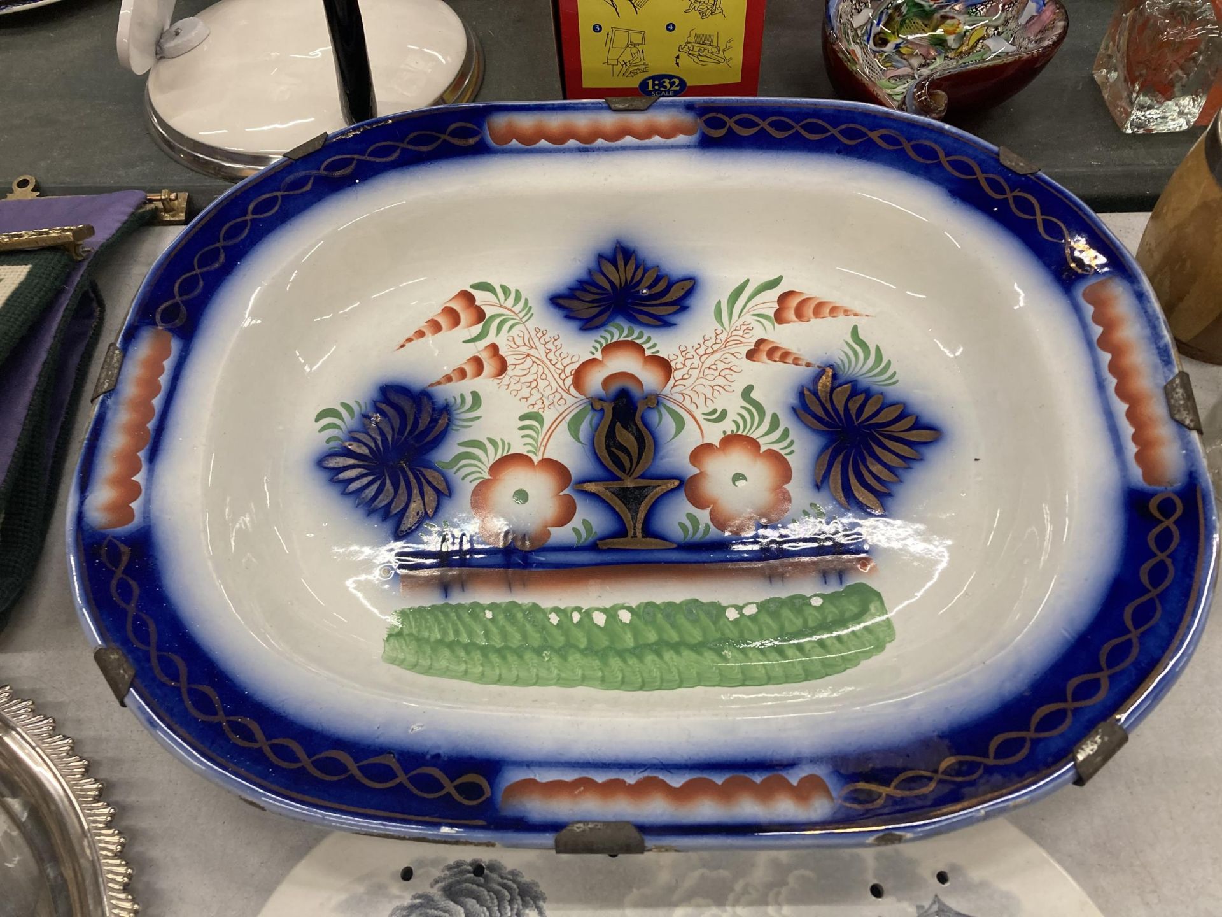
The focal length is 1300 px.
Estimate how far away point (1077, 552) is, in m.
0.438
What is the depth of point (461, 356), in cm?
53.9
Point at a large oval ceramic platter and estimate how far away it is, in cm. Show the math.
Position in the image: (641, 476)
Edges: (77, 484), (1198, 476)
Apparent size = √((1198 - 77)² + (484 - 476)²) = 1121 px
Physical size ≈ 42.0 cm
Depth = focal length · physical size / apparent size = 1300 · 42.0 / 1121 = 48.7 cm
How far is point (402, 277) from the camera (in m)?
0.554
